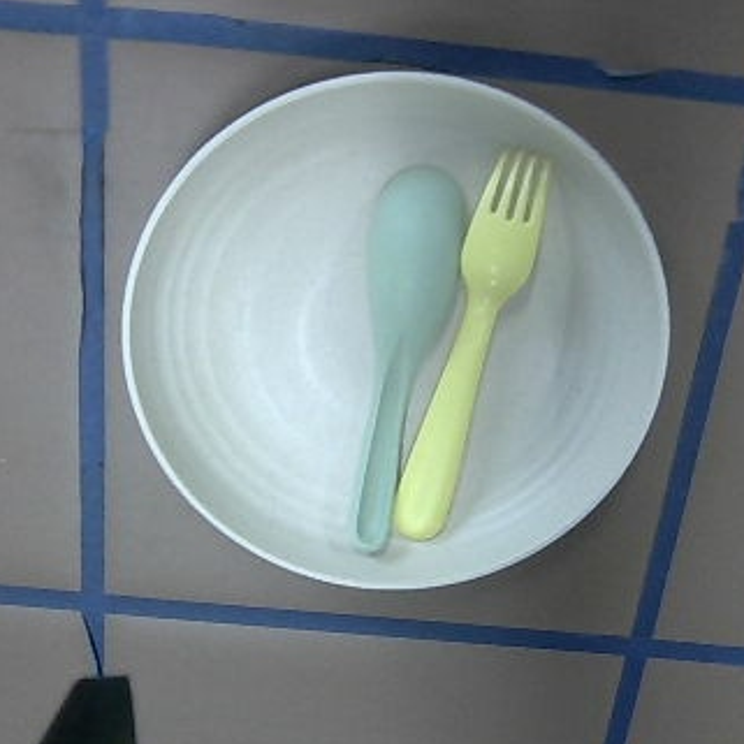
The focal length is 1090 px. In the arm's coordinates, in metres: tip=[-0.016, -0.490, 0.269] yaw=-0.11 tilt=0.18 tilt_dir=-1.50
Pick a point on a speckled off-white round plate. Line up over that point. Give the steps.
Speckled off-white round plate: at (246, 290)
Where the gripper would land: (401, 276)
Gap right in the image ≈ -0.059 m
Gap up in the image ≈ -0.005 m
Image right, in the arm's axes = (cos(yaw), sin(yaw)) = (cos(-0.11), sin(-0.11)) = (0.994, -0.110)
Image up, in the arm's axes = (-sin(yaw), cos(yaw)) = (0.110, 0.994)
Move = gap right * image right + gap up * image up = -0.059 * (0.994, -0.110) + (-0.005) * (0.110, 0.994) = (-0.059, 0.002) m
Goal = tip + move = (-0.016, -0.490) + (-0.059, 0.002) = (-0.075, -0.488) m
Length of the move = sqrt((-0.059)^2 + 0.002^2) = 0.059 m
Lined up before moving (within 0.02 m)? 0.059 >= 0.02, so no
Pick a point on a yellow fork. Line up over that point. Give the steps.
Yellow fork: at (504, 237)
Where the gripper would land: (401, 276)
Gap right in the image ≈ 0.035 m
Gap up in the image ≈ 0.016 m
Image right, in the arm's axes = (cos(yaw), sin(yaw)) = (cos(-0.11), sin(-0.11)) = (0.994, -0.110)
Image up, in the arm's axes = (-sin(yaw), cos(yaw)) = (0.110, 0.994)
Move = gap right * image right + gap up * image up = 0.035 * (0.994, -0.110) + 0.016 * (0.110, 0.994) = (0.037, 0.012) m
Goal = tip + move = (-0.016, -0.490) + (0.037, 0.012) = (0.021, -0.478) m
Length of the move = sqrt(0.037^2 + 0.012^2) = 0.039 m
Lined up before moving (within 0.02 m)? 0.039 >= 0.02, so no
